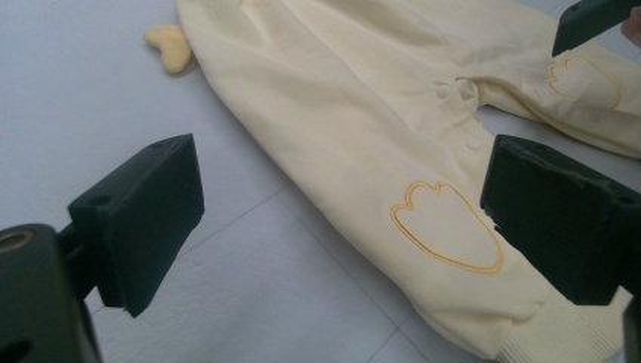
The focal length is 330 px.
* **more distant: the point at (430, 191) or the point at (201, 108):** the point at (201, 108)
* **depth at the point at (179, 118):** 20.4 cm
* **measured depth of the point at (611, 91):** 26.7 cm
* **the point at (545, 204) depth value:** 7.3 cm
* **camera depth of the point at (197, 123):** 20.4 cm
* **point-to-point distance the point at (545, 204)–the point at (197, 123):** 18.7 cm
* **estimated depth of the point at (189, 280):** 15.3 cm
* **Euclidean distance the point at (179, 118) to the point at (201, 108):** 1.6 cm
